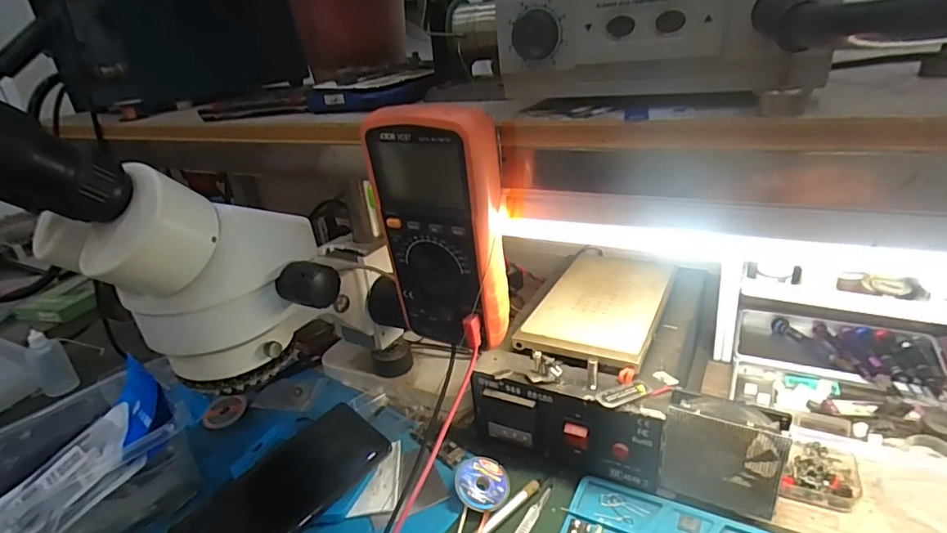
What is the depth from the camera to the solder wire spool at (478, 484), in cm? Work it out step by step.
Opposite edges: (481, 456), (481, 512)
True span parallel to the image plane ≈ 4.7 cm
Span in the image = 512 − 456 = 56 px
Focal length ≈ 520 px
Distance from the camera = focal length × true span ÷ span in the image = 520 × 4.7 ÷ 56 = 43.6 cm
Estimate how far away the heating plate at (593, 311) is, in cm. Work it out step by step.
Opposite edges: (522, 322), (649, 346)
True span parallel to the image plane ≈ 12.7 cm
Span in the image = √((649 − 522)² + (346 − 322)²) = 129 px
Distance from the camera = focal length × true span ÷ span in the image = 520 × 12.7 ÷ 129 = 51.2 cm
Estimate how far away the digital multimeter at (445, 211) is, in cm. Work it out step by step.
Opposite edges: (428, 105), (445, 343)
True span parallel to the image plane ≈ 17.1 cm
Span in the image = √((445 − 428)² + (343 − 105)²) = 239 px
Distance from the camera = focal length × true span ÷ span in the image = 520 × 17.1 ÷ 239 = 37.2 cm
